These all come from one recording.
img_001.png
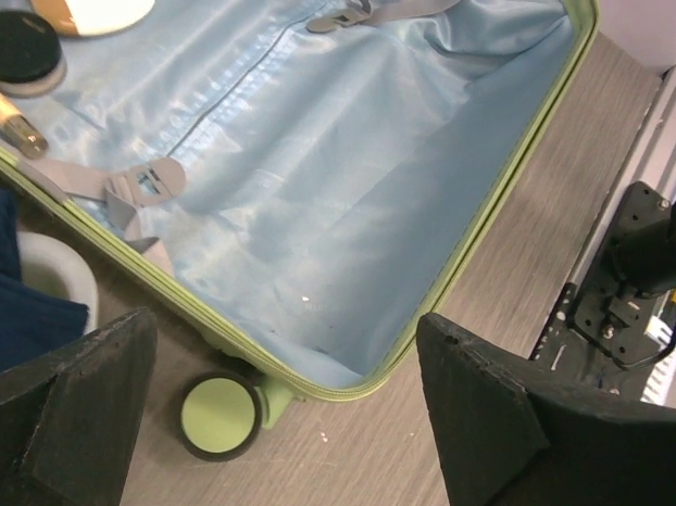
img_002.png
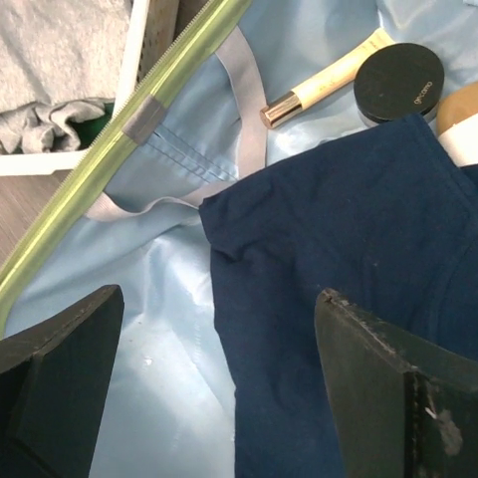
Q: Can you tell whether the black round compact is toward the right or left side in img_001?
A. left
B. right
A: A
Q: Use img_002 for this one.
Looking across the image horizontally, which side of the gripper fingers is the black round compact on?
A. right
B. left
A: A
